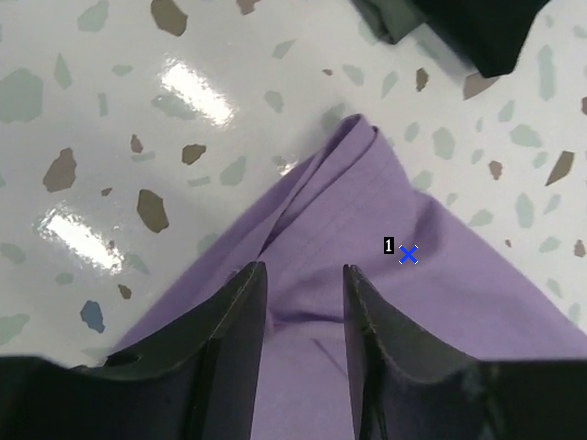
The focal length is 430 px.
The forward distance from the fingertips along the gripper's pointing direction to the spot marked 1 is 0.047 metres.
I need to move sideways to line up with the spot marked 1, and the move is 0.051 metres right.
